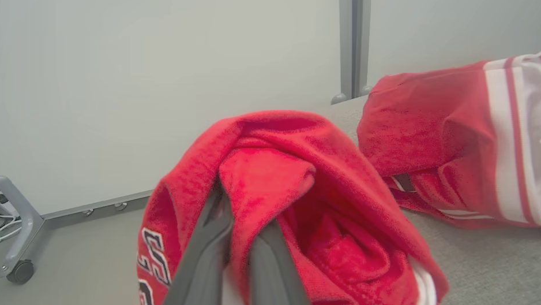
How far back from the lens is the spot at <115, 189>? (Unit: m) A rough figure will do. The camera is 0.78m from the spot at <115, 189>.
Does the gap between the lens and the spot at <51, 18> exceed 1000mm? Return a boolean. False
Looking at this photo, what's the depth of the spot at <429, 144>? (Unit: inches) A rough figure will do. The depth is 9in.
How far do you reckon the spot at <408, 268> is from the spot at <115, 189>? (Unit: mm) Estimated: 849mm.
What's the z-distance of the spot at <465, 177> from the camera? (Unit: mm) I'd estimate 202mm.
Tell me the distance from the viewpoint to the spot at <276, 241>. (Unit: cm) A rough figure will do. Estimated at 7cm.
